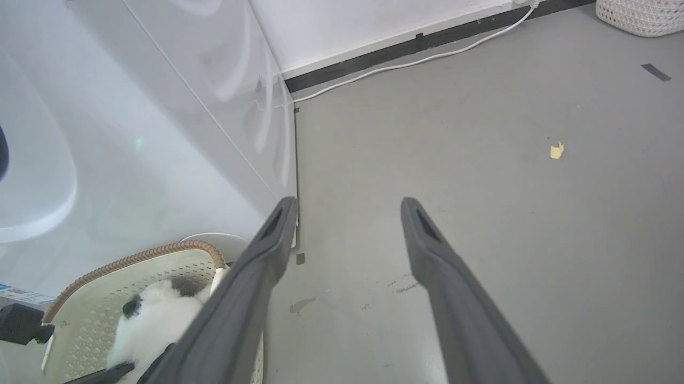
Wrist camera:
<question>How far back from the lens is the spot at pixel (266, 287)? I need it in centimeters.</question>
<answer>7.6</answer>
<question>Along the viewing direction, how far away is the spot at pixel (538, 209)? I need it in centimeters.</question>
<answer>42.0</answer>
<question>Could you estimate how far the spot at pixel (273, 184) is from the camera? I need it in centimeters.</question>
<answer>43.0</answer>
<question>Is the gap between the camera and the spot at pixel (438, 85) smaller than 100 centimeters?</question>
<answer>yes</answer>
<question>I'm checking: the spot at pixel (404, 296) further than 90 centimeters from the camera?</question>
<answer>no</answer>
